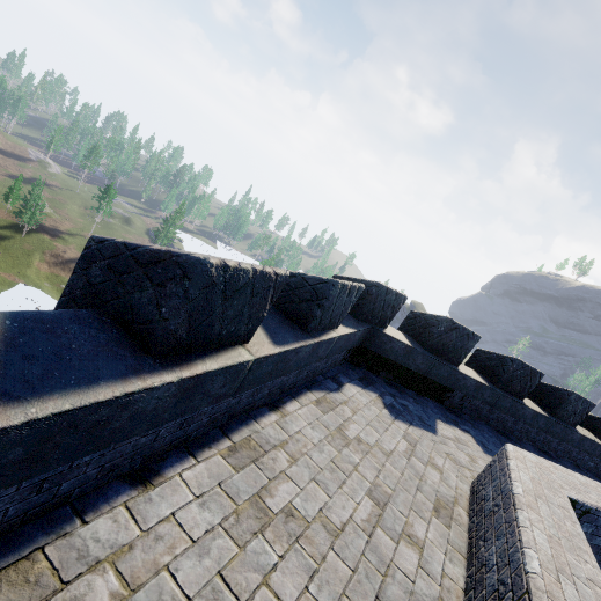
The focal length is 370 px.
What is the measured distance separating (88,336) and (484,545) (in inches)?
196

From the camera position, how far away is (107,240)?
10.4 ft

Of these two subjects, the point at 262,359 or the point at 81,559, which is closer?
the point at 81,559

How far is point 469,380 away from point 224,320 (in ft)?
28.1

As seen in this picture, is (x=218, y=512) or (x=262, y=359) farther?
(x=262, y=359)

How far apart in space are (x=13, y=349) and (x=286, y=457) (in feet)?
10.4

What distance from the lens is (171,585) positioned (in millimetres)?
2661

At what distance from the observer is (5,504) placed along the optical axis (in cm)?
221

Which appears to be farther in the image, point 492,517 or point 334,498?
point 492,517

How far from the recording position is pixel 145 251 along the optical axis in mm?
2970

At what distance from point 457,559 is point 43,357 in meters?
5.08

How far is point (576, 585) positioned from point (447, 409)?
6568 millimetres

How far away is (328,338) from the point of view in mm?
5878

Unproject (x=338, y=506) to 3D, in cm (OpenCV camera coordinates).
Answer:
(45, 236, 428)

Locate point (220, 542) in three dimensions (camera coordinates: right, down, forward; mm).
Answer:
(-650, 1991, 3118)

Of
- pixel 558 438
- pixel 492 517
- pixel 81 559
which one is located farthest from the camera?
pixel 558 438

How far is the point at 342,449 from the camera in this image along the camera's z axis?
5.37 metres

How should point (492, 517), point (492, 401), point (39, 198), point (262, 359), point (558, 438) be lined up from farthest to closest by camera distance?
point (39, 198), point (558, 438), point (492, 401), point (492, 517), point (262, 359)

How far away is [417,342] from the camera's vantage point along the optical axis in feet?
32.3

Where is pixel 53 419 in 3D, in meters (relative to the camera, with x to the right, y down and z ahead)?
(-1.34, 0.65, 2.08)

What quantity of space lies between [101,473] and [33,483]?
0.61 metres

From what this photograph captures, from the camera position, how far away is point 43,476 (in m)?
2.33

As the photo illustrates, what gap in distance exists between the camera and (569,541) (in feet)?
14.0
